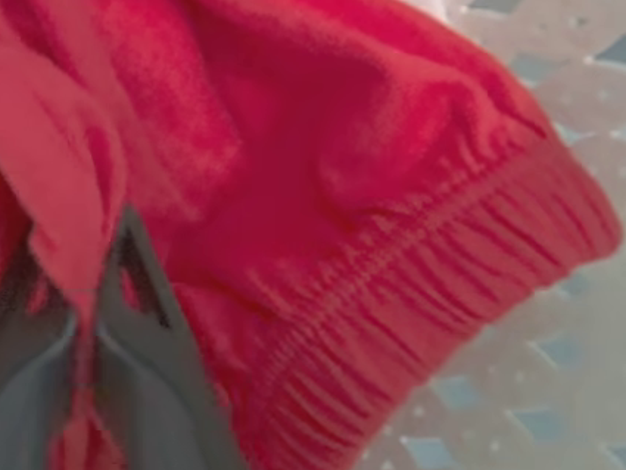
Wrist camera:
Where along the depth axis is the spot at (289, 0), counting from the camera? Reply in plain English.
11.2 cm from the camera.

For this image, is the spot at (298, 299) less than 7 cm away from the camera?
no

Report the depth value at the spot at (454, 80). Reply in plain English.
The camera is 11.5 cm from the spot at (454, 80).

